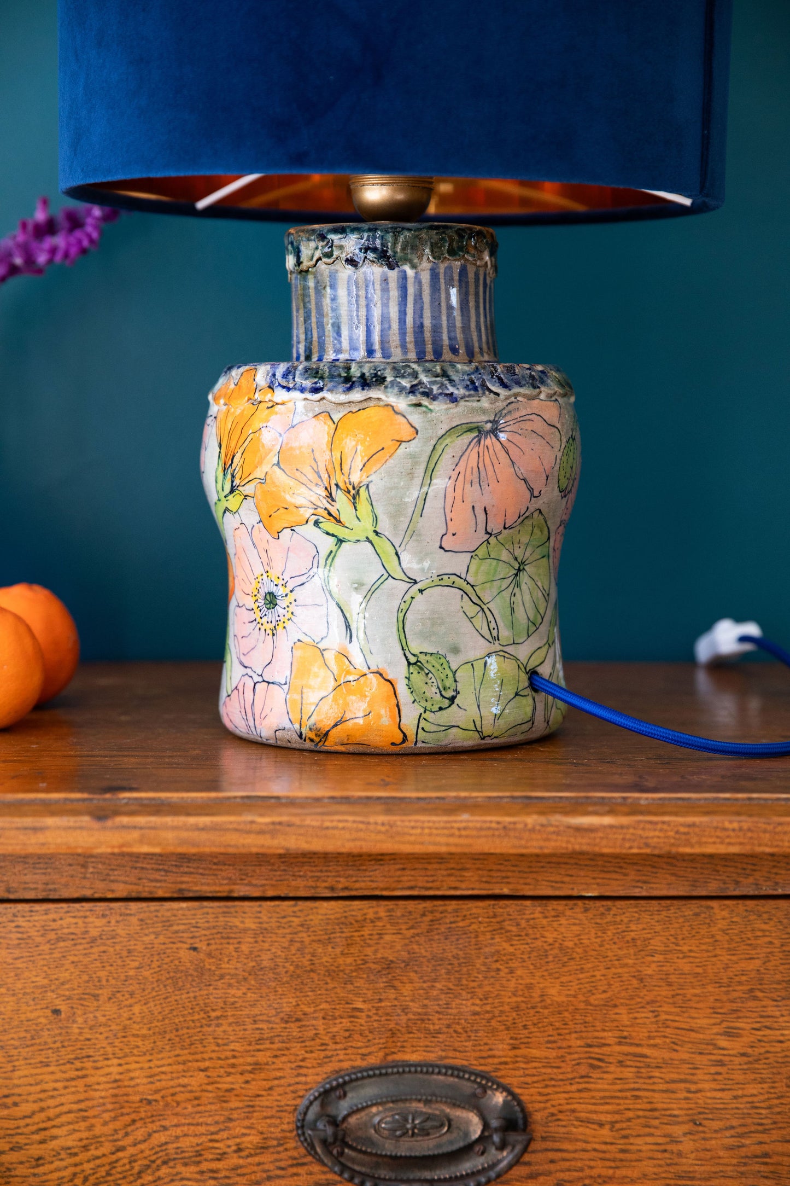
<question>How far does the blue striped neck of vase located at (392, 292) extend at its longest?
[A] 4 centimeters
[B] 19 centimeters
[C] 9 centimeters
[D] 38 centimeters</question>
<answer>[C] 9 centimeters</answer>
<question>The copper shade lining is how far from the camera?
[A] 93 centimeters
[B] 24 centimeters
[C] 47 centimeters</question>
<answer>[A] 93 centimeters</answer>
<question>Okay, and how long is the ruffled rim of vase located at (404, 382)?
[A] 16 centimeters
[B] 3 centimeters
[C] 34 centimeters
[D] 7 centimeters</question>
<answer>[A] 16 centimeters</answer>
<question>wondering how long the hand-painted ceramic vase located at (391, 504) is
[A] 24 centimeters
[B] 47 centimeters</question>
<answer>[A] 24 centimeters</answer>
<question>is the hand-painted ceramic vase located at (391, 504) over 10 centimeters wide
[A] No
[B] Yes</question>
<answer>[B] Yes</answer>
